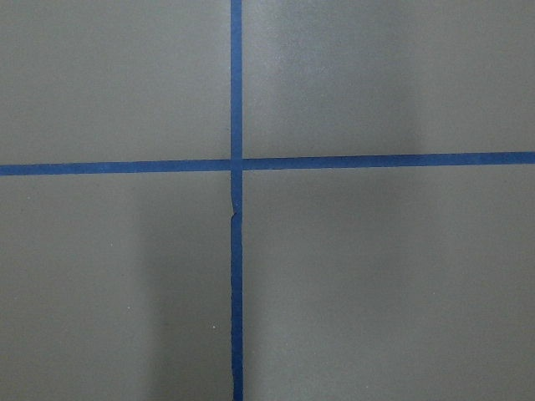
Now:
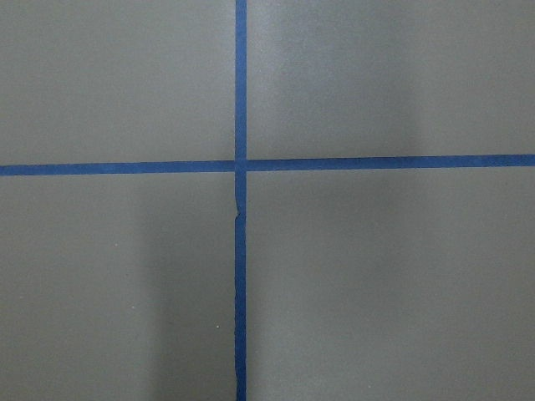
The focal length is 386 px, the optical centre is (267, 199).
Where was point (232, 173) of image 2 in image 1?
[228, 172]
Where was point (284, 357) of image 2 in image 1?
[281, 357]
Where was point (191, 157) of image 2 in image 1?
[186, 156]
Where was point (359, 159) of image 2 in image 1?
[356, 158]
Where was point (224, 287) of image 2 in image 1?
[220, 287]
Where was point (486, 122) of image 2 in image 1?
[485, 119]
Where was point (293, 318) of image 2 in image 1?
[290, 318]
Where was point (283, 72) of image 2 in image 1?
[279, 69]
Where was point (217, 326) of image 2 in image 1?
[214, 326]
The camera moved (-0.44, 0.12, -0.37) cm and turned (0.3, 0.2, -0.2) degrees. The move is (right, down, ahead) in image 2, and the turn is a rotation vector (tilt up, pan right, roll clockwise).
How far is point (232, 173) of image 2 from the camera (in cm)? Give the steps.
Same point in image 1: (228, 172)
Lens distortion: small
With the camera's turn undone = (228, 172) rotated by (-0.3, -0.2, 0.2) degrees = (227, 174)
Disparity in x = 227 − 232 = -5 px, too small to triangulate
Estimated depth ≈ 34.2 cm
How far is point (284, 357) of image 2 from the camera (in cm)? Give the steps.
Same point in image 1: (281, 357)
Lens distortion: small
With the camera's turn undone = (281, 357) rotated by (-0.3, -0.2, 0.2) degrees = (279, 359)
Disparity in x = 279 − 284 = -5 px, too small to triangulate
Estimated depth ≈ 33.4 cm
